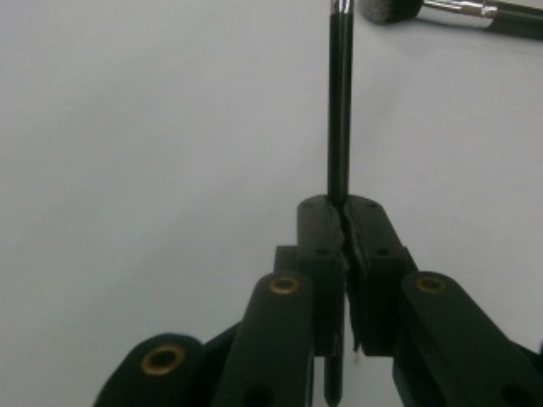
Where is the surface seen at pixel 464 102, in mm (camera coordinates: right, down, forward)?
(112, -59, 205)

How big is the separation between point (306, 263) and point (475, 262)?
0.123 meters

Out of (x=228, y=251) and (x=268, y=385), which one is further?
(x=228, y=251)

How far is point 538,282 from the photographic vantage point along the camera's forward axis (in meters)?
0.158

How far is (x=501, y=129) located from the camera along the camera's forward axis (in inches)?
7.77

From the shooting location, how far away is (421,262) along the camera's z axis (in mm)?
159

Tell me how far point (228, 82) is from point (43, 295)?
0.423ft

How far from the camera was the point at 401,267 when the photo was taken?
0.073 metres

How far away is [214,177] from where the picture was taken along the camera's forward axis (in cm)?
17.2

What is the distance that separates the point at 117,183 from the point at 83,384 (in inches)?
3.12

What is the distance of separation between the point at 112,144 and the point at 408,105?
15.4cm

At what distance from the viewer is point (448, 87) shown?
209 mm

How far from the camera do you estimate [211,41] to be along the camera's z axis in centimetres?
21.1

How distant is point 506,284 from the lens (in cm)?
15.7

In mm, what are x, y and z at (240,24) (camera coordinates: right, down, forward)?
(-18, -106, 219)

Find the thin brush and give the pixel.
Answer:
(338,102)

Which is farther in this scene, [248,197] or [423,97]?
[423,97]

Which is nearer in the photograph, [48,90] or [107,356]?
[107,356]
